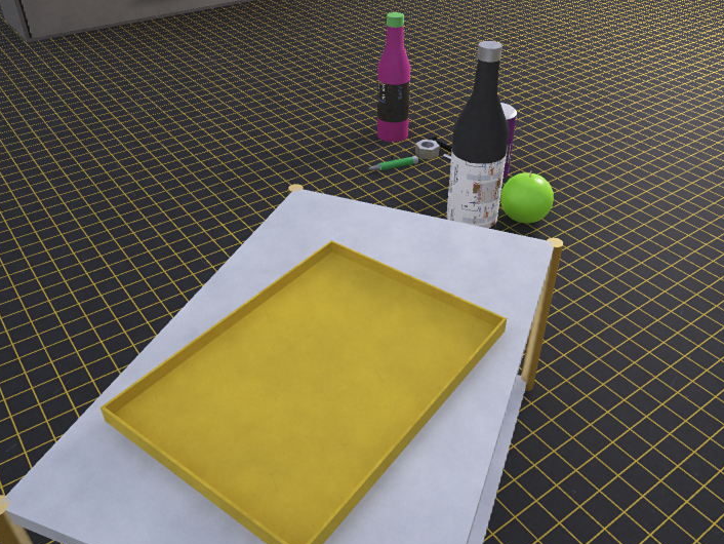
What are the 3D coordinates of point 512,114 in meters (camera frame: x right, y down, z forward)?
(0.249, -0.261, 1.109)

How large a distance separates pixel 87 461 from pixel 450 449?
0.25 m

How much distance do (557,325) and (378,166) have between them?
18.40 inches

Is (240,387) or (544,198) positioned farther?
(544,198)

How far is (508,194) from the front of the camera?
103.8 centimetres

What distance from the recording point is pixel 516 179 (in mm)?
1041

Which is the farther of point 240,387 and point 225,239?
point 225,239

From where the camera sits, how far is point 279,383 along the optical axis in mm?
520

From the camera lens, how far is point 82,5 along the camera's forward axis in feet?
5.76

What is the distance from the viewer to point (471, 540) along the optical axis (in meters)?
0.63

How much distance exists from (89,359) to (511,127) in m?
0.73

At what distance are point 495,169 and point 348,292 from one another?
411 millimetres

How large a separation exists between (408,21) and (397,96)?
2.460 ft

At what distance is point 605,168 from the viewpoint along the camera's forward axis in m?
1.21

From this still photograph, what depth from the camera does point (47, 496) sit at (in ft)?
1.47

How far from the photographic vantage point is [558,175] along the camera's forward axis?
3.912ft

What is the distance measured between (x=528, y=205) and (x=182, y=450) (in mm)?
705

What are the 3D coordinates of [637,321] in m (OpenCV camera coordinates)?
(0.364, 0.066, 0.884)

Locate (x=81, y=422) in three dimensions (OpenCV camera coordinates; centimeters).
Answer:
(-20.2, 10.8, 49.6)

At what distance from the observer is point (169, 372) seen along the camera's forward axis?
530mm
